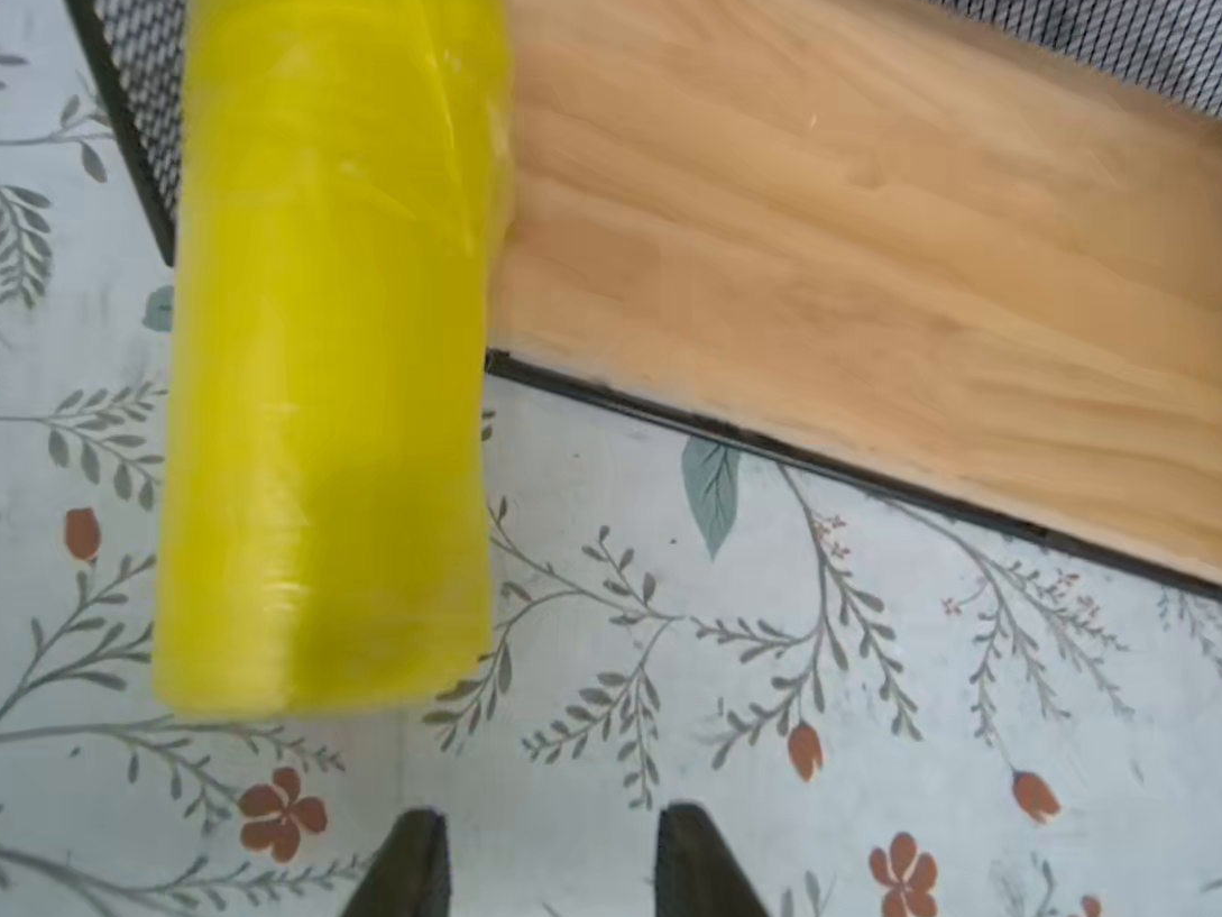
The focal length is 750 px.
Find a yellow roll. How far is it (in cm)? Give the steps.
Location: (327, 278)
Edge pixels: (178, 275), (485, 288)
Span in pixels = sqrt((485 - 178)^2 + (288 - 275)^2) = 307 px
Actual span: about 4.5 cm
Distance = focal length * actual span / span in pixels = 750 * 4.5 / 307 = 11.0 cm
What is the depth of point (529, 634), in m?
0.15
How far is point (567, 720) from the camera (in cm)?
14.9
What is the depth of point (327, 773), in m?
0.14
